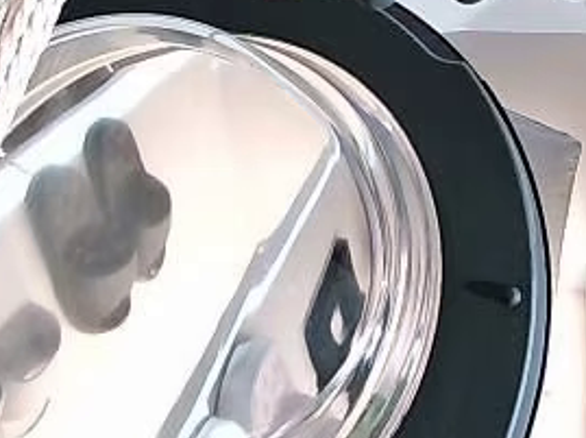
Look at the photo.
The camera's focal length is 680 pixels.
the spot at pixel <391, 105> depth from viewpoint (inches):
14.9
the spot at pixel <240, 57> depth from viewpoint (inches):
13.3
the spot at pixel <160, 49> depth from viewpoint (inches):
13.7
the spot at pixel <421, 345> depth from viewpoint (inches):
12.9
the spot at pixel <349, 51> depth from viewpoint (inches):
15.6
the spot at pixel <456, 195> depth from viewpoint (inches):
13.9
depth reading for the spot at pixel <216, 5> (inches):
16.6
